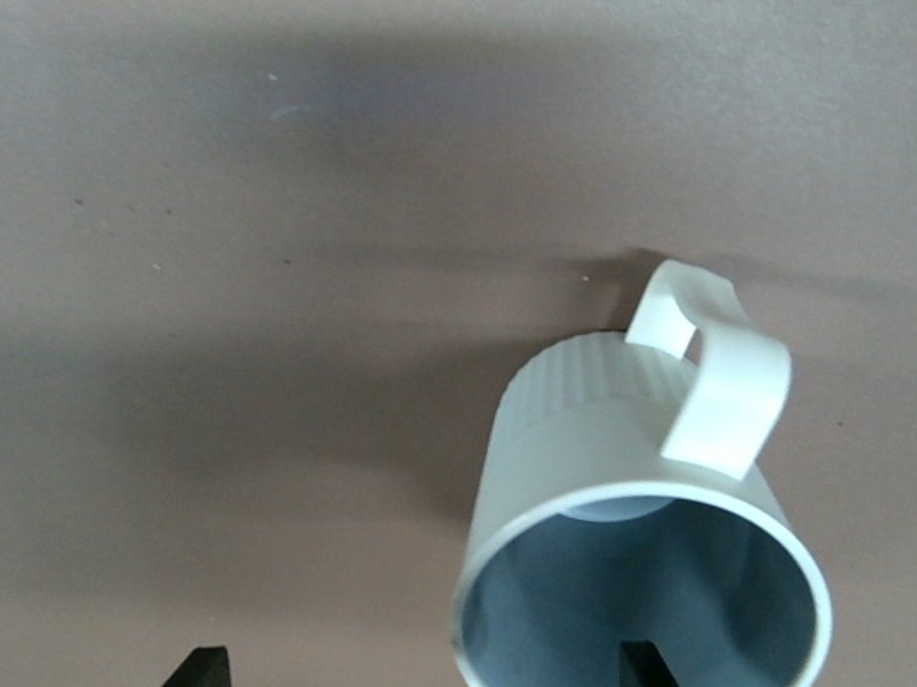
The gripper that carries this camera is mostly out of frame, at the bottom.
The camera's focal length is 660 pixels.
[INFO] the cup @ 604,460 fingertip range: 6.8 cm
